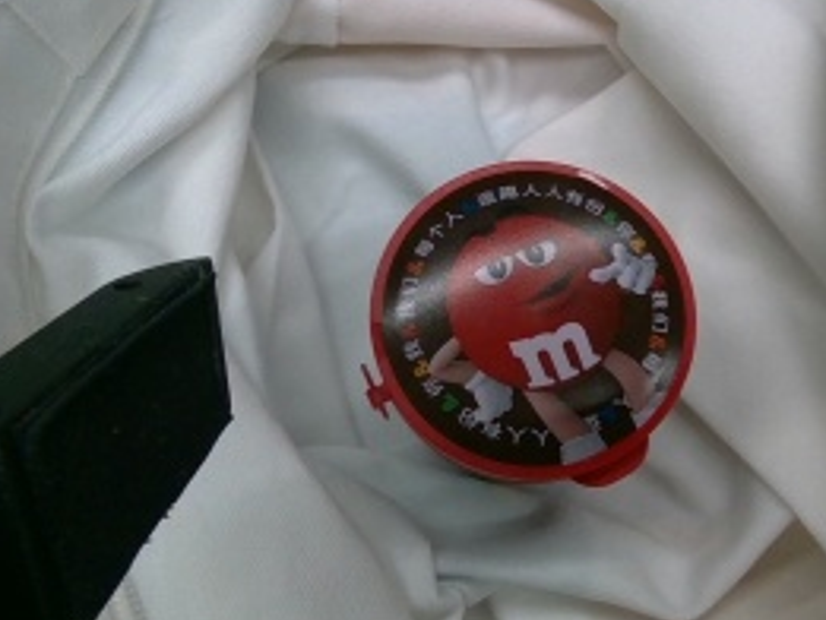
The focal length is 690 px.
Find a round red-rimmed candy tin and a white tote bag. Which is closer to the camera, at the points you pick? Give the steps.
Round red-rimmed candy tin: at (536, 305), depth: about 13.3 cm
White tote bag: at (242, 68), depth: about 18.4 cm
Comparison: 13.3 < 18.4
Answer: round red-rimmed candy tin
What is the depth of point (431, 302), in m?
0.134
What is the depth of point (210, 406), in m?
0.087
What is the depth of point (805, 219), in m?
0.194
